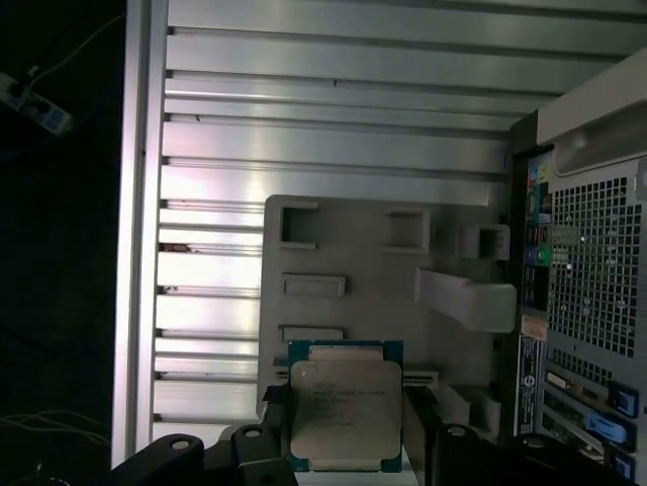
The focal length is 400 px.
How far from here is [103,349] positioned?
3.727 ft

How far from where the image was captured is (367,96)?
0.367 meters

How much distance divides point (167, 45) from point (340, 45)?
6.18 inches

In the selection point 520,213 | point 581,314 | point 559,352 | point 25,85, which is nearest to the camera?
point 581,314

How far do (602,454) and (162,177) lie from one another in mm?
399

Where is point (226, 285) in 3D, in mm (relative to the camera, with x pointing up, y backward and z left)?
(-34, -366, 88)

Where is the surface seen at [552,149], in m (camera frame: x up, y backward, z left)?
(0.080, -0.323, -0.187)

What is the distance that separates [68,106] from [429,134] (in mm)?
1146

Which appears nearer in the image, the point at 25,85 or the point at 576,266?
the point at 576,266

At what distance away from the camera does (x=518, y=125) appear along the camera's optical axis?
34.7 cm

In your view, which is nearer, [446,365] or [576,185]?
[576,185]

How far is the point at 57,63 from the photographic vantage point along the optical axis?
1.117 m

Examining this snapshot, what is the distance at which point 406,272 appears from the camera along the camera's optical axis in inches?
14.41

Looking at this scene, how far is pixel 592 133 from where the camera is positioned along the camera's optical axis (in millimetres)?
276

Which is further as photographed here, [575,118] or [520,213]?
[520,213]

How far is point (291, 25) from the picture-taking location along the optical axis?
362 mm

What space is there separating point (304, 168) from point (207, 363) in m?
0.201

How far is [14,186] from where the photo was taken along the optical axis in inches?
43.71

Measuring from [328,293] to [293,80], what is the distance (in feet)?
0.642

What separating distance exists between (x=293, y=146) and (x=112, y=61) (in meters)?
1.047

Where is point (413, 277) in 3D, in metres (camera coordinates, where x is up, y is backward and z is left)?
(-0.027, -0.366, -0.083)

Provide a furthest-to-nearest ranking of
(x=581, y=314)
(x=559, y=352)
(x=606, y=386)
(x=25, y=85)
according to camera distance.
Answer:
1. (x=25, y=85)
2. (x=559, y=352)
3. (x=581, y=314)
4. (x=606, y=386)

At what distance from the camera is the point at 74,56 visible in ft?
3.673
